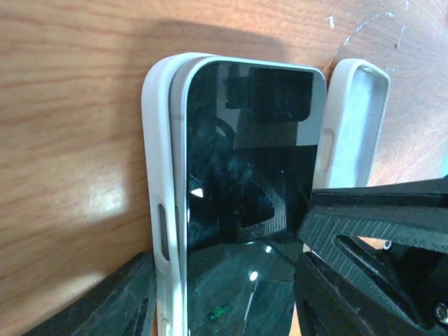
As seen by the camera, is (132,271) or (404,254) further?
(404,254)

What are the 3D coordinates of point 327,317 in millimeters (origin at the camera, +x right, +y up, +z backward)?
(26, -37, -68)

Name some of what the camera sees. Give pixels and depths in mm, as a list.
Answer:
- white case [155, 140]: 76 mm
- phone [245, 161]: 88 mm

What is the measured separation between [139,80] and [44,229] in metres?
0.05

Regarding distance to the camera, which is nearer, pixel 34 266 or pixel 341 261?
pixel 34 266

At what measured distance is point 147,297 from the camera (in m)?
0.09

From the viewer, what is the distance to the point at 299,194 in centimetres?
11.1

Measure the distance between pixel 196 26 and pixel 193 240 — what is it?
0.07m

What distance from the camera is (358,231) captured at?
110 millimetres

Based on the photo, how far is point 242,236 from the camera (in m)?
0.10

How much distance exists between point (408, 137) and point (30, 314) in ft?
1.22

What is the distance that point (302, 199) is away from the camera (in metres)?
0.11

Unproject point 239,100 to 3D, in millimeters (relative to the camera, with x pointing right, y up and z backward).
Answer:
(5, 20, -81)

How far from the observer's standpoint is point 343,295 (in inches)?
2.45

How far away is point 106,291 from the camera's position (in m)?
0.07

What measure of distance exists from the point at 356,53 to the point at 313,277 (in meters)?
0.15

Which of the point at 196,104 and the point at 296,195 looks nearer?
the point at 196,104

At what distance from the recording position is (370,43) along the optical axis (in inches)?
7.28
